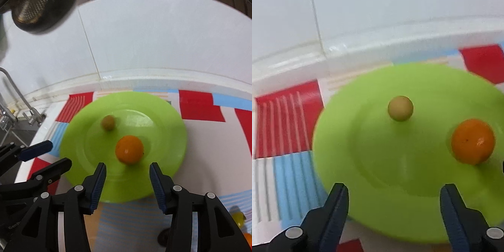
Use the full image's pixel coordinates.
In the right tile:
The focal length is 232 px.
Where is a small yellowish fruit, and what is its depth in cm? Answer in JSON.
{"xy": [400, 108], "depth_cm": 23.8}
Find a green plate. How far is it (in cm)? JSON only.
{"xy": [359, 176], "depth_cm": 19.3}
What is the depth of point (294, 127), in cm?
23.4
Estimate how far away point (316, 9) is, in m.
0.23
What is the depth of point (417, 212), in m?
0.17
